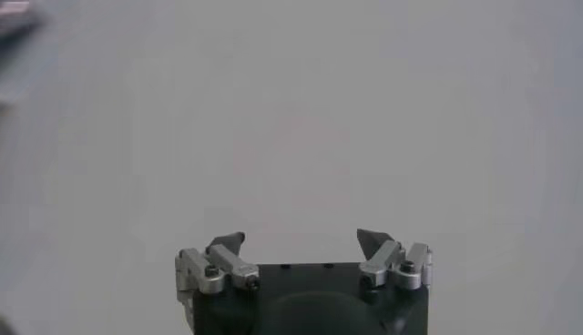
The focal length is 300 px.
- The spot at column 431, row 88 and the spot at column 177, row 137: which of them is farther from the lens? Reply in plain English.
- The spot at column 177, row 137 is further away.
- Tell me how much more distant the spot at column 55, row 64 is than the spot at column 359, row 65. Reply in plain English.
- I'd say 25.8 cm.
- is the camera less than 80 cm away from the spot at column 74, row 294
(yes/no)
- yes
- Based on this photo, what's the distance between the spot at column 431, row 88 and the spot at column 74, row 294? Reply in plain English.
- My estimate is 64.2 cm.
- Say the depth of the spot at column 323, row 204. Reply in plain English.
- It's roughly 40.5 cm from the lens.
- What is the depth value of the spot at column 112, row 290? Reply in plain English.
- Around 46.7 cm.
